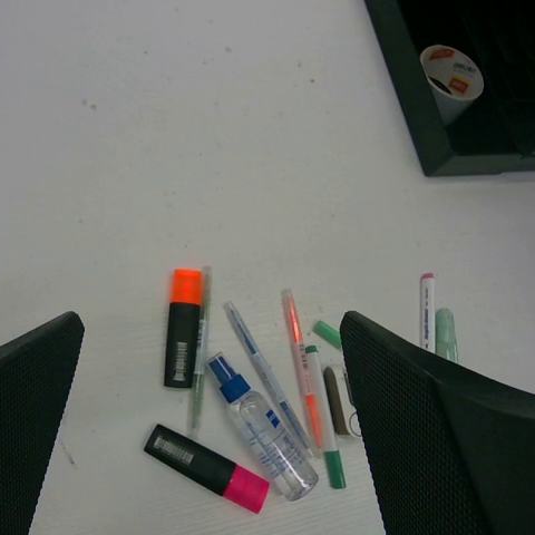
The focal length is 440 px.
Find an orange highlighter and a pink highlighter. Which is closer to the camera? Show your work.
Orange highlighter: at (184, 324), depth ≈ 37.3 cm
Pink highlighter: at (206, 468), depth ≈ 33.7 cm
Comparison: 33.7 < 37.3
Closer to the camera: pink highlighter
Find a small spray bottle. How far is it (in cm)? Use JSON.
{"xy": [262, 429], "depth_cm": 34.6}
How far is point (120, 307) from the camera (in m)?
0.384
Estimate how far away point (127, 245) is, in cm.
40.5
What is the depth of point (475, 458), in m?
0.070
